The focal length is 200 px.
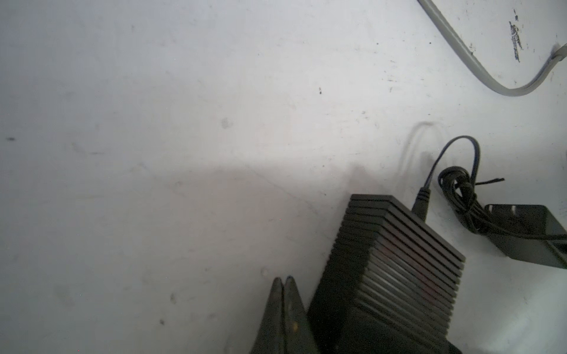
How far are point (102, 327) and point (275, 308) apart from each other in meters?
0.06

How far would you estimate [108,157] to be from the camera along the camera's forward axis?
79 millimetres

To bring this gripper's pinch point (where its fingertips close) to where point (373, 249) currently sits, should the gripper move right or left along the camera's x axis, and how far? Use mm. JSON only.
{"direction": "right", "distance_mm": 42}

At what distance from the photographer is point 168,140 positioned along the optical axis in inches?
3.43

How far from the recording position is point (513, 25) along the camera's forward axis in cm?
24.3

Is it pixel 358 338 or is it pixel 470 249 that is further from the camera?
pixel 470 249

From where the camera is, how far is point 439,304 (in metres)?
0.10

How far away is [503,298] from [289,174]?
22.7cm

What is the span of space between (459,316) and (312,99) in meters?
0.19

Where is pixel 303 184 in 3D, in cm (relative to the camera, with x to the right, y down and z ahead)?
(1.2, 0.6, 11.0)

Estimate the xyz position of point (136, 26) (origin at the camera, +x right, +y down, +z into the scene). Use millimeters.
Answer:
(-64, -60, 87)

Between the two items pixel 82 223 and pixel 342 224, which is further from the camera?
pixel 342 224

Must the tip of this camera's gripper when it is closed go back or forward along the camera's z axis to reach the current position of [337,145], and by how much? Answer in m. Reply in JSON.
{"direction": "forward", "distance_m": 0.026}

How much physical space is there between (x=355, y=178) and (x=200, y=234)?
3.59 inches

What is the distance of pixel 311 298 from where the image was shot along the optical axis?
10.5cm

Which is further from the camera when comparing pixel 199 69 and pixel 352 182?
pixel 352 182

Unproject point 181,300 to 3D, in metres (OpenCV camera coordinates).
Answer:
(-0.042, 0.050, 0.083)

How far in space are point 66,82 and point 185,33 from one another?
0.05 meters

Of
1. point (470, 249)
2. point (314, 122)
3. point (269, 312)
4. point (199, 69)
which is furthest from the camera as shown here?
point (470, 249)

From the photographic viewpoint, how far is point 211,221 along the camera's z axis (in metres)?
0.09

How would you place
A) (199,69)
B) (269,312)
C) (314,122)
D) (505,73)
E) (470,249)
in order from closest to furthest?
(269,312), (199,69), (314,122), (470,249), (505,73)

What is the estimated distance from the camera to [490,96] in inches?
7.95

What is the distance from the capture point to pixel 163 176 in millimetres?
85

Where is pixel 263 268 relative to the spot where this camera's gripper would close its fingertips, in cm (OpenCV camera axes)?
(-0.8, -0.7, 0.3)

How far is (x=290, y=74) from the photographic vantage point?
0.372 ft

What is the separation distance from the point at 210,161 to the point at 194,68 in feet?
0.14

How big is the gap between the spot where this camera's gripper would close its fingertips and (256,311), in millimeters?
16
